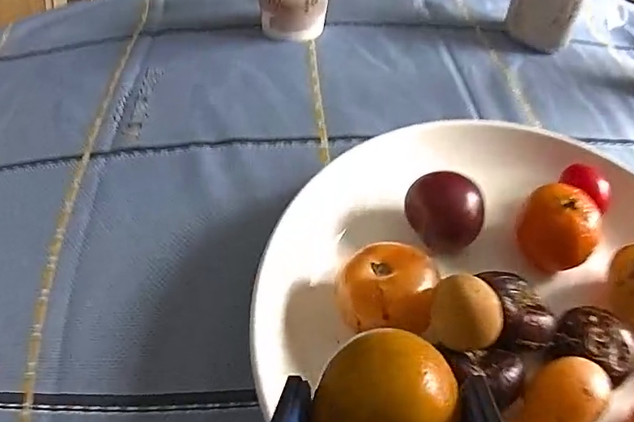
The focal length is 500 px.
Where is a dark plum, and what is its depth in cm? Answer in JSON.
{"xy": [444, 211], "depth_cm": 22.6}
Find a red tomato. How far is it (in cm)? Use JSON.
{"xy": [586, 183], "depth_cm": 25.6}
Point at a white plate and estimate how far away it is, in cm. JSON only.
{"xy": [303, 254], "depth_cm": 21.3}
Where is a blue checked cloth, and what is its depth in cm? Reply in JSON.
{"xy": [68, 221], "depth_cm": 24.0}
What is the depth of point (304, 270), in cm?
21.3
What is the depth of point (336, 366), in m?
0.113
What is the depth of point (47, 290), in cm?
21.4
